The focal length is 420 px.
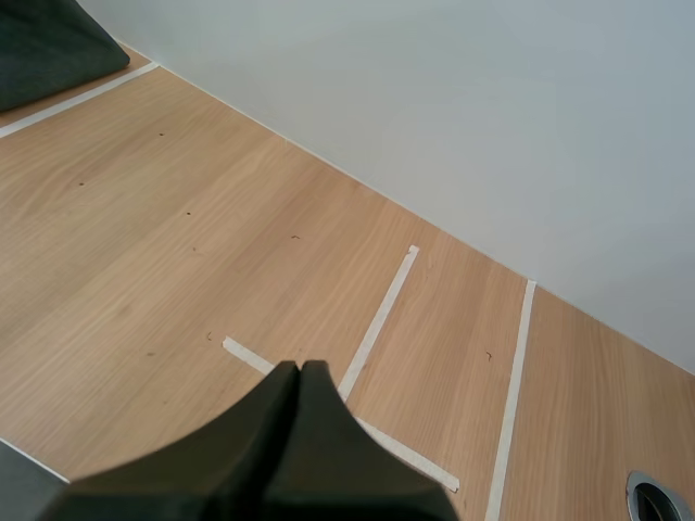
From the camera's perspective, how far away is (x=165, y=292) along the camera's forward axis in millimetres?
391

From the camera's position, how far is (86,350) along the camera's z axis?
0.338 m

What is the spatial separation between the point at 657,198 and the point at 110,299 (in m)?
0.549

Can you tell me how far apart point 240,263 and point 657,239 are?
459 mm

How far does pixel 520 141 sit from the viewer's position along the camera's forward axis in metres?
0.458

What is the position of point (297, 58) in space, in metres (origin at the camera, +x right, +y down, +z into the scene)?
(-0.066, -0.248, 0.502)

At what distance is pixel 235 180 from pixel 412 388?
0.314 metres

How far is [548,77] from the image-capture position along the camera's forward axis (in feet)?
1.333

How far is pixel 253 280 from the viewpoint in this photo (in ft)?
1.416

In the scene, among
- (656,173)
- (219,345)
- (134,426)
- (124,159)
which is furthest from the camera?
(124,159)

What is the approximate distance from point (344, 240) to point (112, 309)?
25.5 cm

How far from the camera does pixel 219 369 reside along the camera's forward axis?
36.5cm

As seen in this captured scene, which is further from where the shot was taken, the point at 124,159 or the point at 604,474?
the point at 124,159

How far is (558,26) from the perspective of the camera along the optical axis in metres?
0.377

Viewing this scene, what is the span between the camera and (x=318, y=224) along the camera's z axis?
0.509 metres

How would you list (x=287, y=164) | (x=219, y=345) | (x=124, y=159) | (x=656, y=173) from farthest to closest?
(x=287, y=164) → (x=124, y=159) → (x=656, y=173) → (x=219, y=345)

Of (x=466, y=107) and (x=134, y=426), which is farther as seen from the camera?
(x=466, y=107)

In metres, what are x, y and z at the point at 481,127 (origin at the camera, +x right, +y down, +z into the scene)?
(0.143, -0.152, 0.465)

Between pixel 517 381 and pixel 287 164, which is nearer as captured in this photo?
pixel 517 381

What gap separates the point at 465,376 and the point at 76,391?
1.163ft

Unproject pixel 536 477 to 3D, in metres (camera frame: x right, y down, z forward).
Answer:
(0.178, 0.205, 0.401)

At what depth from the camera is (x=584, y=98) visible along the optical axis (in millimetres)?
405

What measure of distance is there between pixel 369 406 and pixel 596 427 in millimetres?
268
